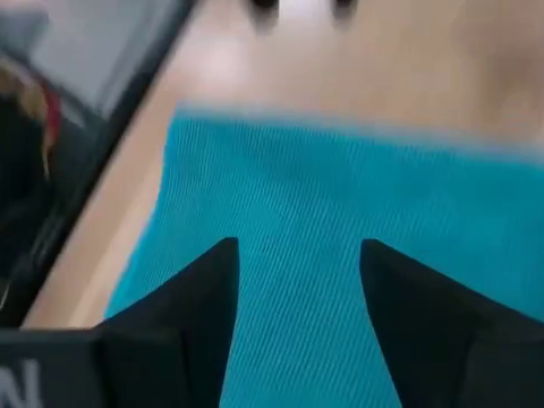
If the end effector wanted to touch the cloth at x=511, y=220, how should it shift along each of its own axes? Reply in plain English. The fingertips need to go 7.5 cm to the right, 0.6 cm up and 2.2 cm forward.
